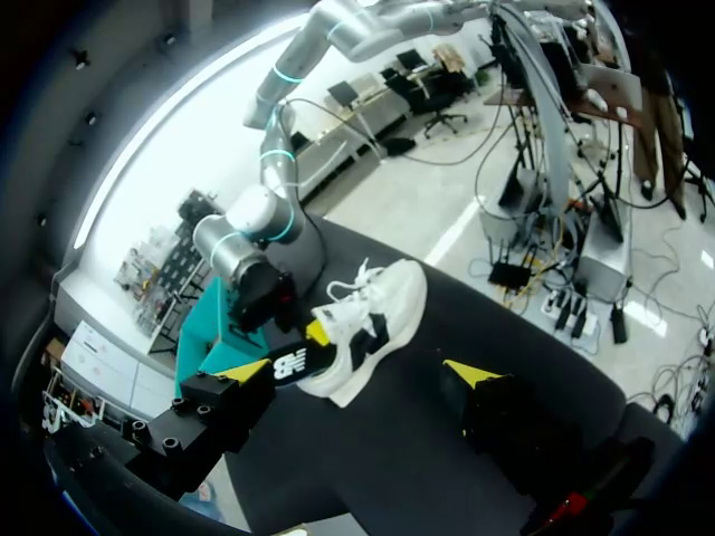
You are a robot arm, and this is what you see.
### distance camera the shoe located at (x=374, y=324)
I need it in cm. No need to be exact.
35 cm

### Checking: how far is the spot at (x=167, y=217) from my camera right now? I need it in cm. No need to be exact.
222 cm

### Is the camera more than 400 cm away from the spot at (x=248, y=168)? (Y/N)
N

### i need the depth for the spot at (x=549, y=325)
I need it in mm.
711 mm

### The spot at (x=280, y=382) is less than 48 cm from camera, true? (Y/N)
Y

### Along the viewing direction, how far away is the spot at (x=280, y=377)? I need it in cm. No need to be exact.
30 cm

